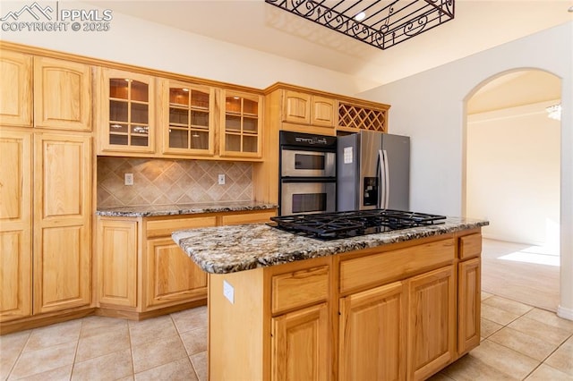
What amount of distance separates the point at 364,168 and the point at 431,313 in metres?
1.95

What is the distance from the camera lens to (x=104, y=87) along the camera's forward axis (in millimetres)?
2418

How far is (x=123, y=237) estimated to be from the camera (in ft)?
7.88

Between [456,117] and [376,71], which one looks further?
[376,71]

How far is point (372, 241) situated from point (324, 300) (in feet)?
1.11

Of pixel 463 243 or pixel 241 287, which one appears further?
pixel 463 243

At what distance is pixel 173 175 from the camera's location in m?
3.06

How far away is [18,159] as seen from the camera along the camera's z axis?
214 cm

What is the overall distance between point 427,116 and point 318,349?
10.8ft

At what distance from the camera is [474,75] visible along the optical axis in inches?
120

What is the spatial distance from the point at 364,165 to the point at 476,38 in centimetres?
232

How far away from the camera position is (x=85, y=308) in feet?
7.92

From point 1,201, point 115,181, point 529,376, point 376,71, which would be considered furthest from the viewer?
point 376,71

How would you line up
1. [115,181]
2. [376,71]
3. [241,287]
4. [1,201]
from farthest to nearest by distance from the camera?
[376,71] → [115,181] → [1,201] → [241,287]

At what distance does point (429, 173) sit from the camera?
11.5 feet

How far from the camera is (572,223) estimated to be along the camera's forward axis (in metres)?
2.44

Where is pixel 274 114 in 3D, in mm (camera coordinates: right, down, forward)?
(-135, -845, 3111)

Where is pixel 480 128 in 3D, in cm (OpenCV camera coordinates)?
(423, -136, 607)

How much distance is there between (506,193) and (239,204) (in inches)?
222

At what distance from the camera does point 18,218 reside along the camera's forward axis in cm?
215

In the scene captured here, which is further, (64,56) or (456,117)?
(456,117)

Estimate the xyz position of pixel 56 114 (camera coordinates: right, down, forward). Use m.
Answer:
(-1.85, -0.62, 2.25)

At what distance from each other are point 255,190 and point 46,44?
7.97 ft
